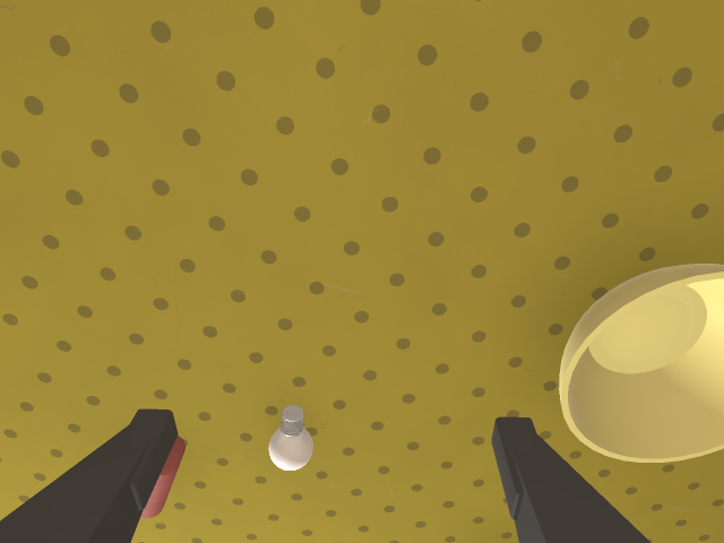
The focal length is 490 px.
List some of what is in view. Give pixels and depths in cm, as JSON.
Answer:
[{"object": "bowl", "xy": [649, 368], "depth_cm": 25.1}, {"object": "bulb", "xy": [291, 440], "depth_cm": 25.6}]

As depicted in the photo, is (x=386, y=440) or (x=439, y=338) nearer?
(x=439, y=338)

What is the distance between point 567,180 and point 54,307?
0.24 m

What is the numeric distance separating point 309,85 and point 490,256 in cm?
10.8

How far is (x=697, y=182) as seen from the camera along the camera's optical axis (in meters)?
0.20

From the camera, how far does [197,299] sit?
0.768 feet

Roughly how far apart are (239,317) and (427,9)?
0.516 ft

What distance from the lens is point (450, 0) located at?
0.17 metres

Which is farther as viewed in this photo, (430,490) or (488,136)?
(430,490)

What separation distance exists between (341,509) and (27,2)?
306 mm

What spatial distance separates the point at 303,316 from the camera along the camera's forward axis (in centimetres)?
23.9

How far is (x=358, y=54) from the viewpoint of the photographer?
180 millimetres

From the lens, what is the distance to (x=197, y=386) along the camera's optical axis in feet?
0.86

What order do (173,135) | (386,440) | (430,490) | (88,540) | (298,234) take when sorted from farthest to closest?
1. (430,490)
2. (386,440)
3. (298,234)
4. (173,135)
5. (88,540)

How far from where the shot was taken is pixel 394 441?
284 mm

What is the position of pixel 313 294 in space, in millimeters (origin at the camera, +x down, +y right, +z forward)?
(11, -23, 233)

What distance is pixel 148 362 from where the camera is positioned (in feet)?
0.83

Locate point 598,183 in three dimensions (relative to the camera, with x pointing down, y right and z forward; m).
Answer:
(-0.037, 0.100, 0.206)
